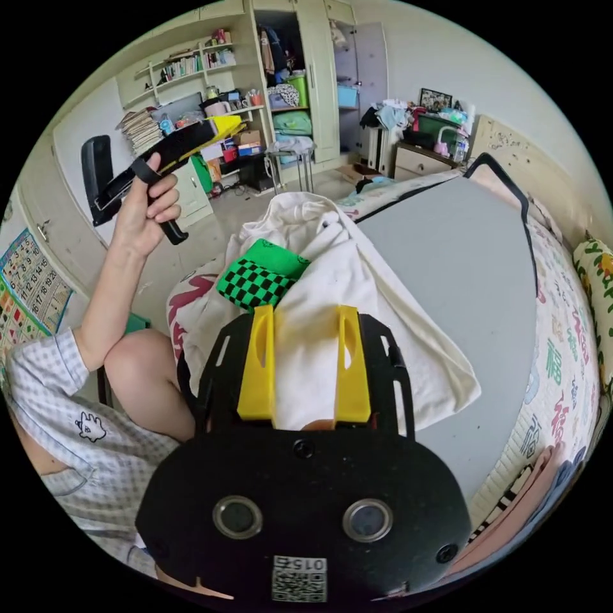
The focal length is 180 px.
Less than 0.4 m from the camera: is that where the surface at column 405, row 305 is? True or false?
True.
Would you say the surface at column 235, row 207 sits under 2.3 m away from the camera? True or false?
True.
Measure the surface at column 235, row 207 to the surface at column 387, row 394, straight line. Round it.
1.93 m.
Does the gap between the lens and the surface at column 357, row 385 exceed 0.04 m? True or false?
True.
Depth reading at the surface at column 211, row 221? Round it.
1.43 m.
